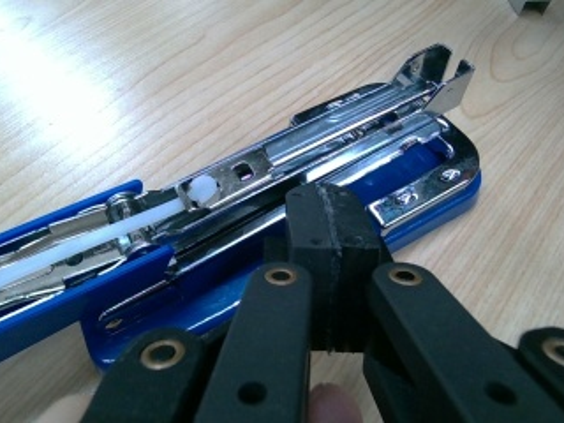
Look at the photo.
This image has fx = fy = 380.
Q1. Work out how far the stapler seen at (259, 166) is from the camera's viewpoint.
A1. Approx. 4.1 inches

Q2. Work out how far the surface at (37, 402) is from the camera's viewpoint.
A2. Approx. 4.0 inches

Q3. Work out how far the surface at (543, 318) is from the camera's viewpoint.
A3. Approx. 4.3 inches

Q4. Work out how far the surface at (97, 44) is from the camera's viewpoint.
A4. Approx. 7.7 inches

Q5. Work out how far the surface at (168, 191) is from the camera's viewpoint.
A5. Approx. 3.9 inches

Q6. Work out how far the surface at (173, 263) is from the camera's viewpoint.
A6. Approx. 3.8 inches

